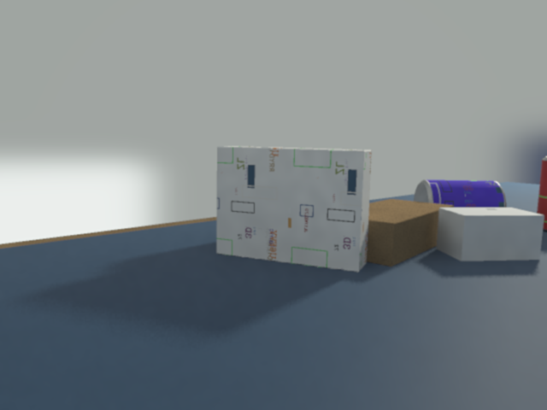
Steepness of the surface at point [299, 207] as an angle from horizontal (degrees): 90 degrees
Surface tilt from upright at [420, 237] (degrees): 0 degrees
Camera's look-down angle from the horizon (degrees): 8 degrees
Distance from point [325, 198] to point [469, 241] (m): 0.176 meters
